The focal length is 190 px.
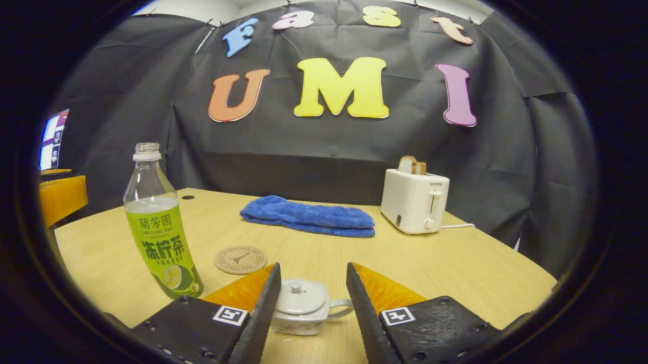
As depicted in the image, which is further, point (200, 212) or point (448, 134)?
point (448, 134)

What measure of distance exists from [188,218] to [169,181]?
25.38 inches

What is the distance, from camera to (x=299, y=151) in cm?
69.4

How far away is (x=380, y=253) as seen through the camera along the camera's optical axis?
0.338 metres

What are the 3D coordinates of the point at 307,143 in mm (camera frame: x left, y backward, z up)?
(60, -688, 166)

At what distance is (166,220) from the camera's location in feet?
0.399

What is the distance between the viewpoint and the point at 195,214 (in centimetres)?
45.7

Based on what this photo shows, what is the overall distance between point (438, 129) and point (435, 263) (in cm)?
53.8

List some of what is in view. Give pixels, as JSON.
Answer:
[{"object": "table", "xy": [466, 266]}]

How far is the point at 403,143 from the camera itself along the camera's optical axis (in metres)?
0.619

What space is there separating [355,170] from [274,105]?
1.473 feet

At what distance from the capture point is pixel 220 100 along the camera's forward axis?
0.754 metres

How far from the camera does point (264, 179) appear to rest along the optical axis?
729 millimetres

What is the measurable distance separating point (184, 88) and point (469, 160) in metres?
1.533

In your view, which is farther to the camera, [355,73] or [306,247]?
[355,73]

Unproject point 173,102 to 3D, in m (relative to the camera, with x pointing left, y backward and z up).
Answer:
(0.908, -0.757, 0.554)

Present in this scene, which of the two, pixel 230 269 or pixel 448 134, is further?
pixel 448 134

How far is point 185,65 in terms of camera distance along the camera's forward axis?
72.3cm
